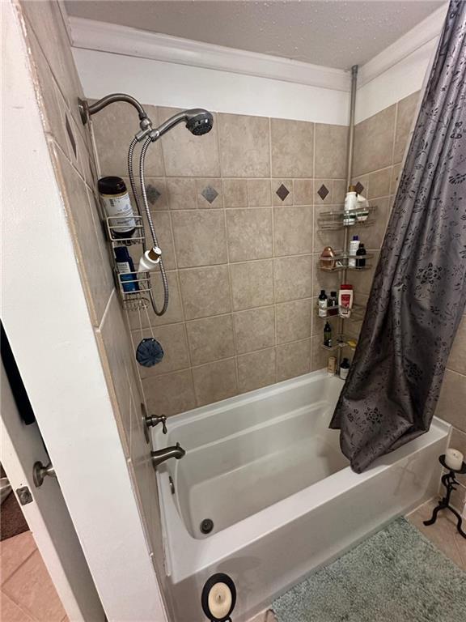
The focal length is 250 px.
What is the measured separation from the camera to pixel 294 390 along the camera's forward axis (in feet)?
5.09

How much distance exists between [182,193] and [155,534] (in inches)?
47.8

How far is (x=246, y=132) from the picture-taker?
1172mm

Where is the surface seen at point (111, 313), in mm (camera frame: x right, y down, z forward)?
(-262, 4, 536)

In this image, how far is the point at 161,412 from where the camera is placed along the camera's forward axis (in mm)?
1307

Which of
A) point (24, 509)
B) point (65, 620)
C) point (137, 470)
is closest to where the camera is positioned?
point (24, 509)

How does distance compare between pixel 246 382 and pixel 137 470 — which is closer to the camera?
pixel 137 470

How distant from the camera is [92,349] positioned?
0.33 metres

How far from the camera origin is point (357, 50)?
1121 millimetres

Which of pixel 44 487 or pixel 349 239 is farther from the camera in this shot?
pixel 349 239

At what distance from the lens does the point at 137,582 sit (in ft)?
1.56

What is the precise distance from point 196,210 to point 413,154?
90cm

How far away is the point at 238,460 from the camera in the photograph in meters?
1.42

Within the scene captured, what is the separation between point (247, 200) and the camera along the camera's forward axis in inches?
48.9

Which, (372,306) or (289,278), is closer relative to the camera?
(372,306)

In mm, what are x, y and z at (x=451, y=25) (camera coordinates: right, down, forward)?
(745, -971, 848)

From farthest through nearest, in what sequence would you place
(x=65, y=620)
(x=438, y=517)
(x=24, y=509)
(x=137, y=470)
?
(x=438, y=517), (x=65, y=620), (x=137, y=470), (x=24, y=509)

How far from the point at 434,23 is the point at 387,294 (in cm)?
106

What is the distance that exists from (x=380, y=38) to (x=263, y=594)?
2.25 metres

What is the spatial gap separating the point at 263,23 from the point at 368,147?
73 cm

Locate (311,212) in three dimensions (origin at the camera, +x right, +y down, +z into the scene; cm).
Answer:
(43, -55, 139)

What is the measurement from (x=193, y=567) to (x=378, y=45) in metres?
2.11

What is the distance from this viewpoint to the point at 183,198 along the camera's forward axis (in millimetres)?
1134
